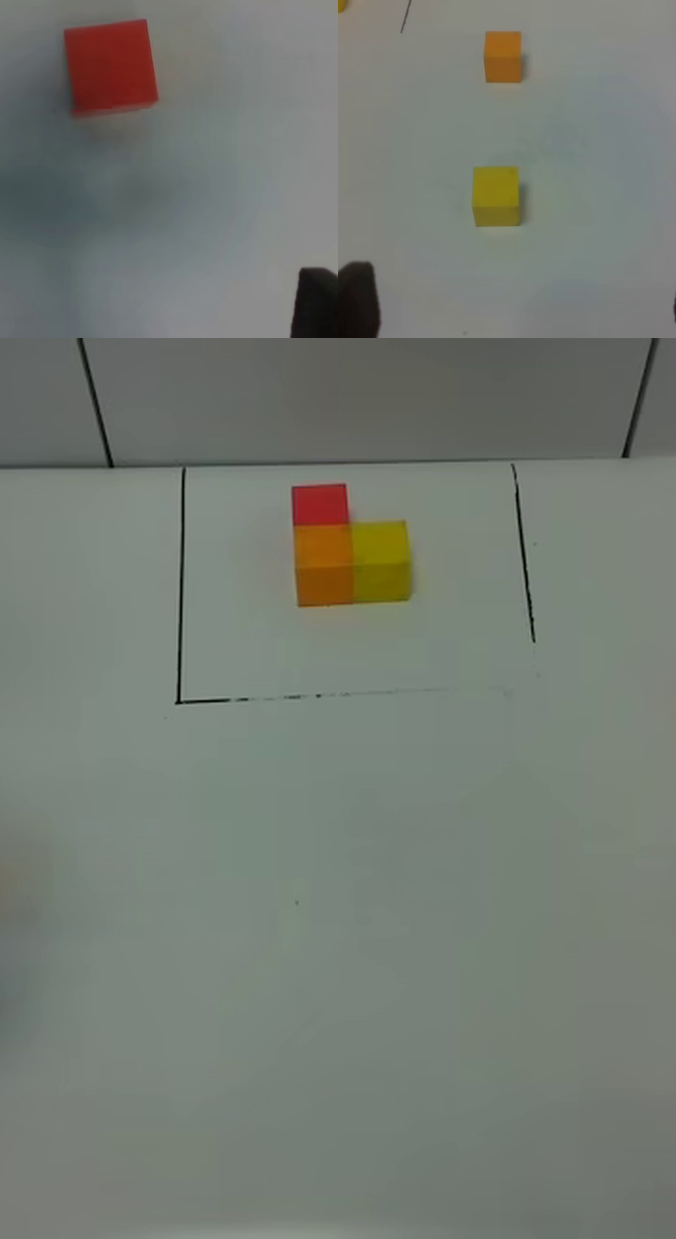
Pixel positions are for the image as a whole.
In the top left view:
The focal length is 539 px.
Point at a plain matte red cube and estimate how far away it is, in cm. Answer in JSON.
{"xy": [110, 65], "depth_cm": 26.2}
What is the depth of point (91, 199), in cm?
29.4
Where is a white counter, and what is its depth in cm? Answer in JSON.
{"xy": [273, 161], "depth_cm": 30.2}
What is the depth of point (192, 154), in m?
0.300
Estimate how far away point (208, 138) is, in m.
0.301
